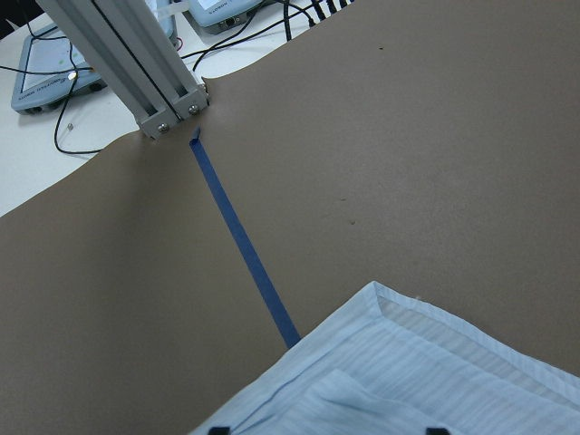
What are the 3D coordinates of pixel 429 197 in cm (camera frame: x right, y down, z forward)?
(9.4, -1.3, 28.4)

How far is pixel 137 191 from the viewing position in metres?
0.37

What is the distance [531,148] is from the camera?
0.28 m

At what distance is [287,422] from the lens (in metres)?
0.23

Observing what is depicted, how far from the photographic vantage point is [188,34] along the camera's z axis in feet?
2.19

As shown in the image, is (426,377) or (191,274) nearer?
(426,377)

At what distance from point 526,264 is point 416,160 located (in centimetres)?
10.1

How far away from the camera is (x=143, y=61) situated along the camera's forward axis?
13.32 inches

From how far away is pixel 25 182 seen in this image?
0.61 metres

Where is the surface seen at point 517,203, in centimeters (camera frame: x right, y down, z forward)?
(14.3, -0.8, 26.3)

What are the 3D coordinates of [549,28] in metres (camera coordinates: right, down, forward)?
(0.202, -0.147, 0.326)

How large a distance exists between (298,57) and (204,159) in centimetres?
13.6

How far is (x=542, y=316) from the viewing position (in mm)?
227

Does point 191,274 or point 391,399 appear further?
point 191,274

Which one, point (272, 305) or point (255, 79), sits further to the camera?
point (255, 79)

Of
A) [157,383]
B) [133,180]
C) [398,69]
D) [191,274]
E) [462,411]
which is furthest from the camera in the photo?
[133,180]

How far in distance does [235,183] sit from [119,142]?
0.477ft

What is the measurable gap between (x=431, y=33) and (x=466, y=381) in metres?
0.28

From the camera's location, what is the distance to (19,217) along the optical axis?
40.5 cm

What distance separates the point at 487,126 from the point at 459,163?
0.04 meters

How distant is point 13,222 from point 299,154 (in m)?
0.29

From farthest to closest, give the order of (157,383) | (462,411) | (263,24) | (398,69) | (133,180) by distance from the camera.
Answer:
(263,24) → (133,180) → (398,69) → (157,383) → (462,411)

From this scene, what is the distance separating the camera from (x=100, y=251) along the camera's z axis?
1.150ft
